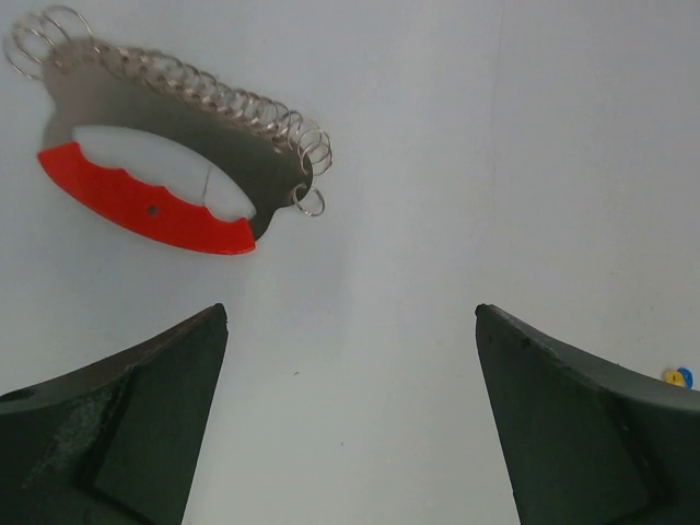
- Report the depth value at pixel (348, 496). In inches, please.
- 10.5 in.
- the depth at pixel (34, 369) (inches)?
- 8.1 in.
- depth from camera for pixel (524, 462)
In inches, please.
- 4.3 in.
